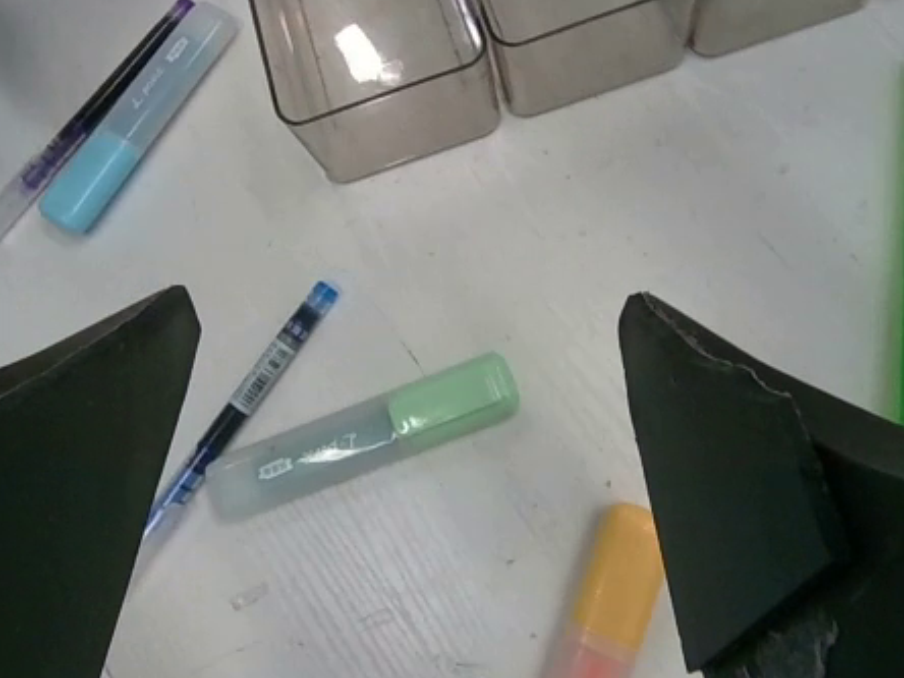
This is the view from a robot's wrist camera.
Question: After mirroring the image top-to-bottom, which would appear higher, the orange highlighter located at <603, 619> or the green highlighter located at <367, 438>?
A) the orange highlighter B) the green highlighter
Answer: A

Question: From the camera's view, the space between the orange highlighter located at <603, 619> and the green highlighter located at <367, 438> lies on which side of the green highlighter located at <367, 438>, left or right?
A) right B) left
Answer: A

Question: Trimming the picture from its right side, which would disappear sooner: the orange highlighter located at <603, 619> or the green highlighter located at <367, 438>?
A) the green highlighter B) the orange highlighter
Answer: B

